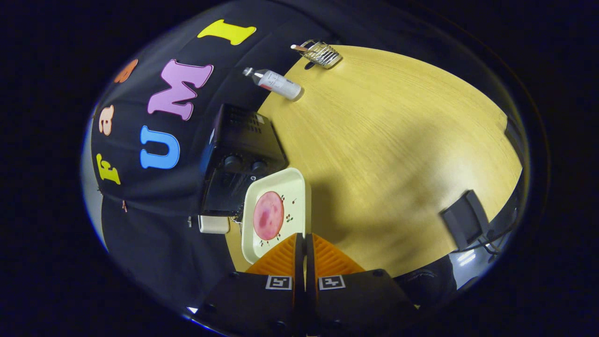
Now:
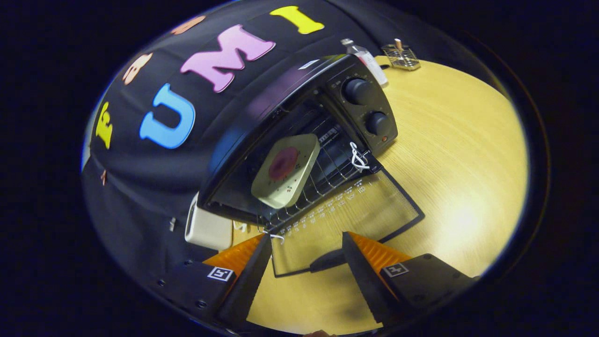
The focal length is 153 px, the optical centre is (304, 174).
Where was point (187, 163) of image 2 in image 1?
[186, 175]
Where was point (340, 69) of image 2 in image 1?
[213, 159]
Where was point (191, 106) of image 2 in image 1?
[171, 136]
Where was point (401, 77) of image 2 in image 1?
[319, 78]
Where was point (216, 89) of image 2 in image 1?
[184, 118]
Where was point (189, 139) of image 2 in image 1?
[180, 158]
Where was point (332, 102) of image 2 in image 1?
[222, 171]
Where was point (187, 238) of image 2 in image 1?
[201, 230]
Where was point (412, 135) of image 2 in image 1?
[301, 158]
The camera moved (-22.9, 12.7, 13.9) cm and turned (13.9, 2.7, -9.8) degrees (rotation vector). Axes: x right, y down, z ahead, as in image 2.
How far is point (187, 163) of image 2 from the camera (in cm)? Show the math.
In image 1: (186, 175)
Lens distortion: too large to triangulate
Depth ≈ 64.2 cm
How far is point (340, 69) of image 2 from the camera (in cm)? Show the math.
In image 1: (213, 159)
Lens distortion: too large to triangulate
Depth ≈ 12.4 cm
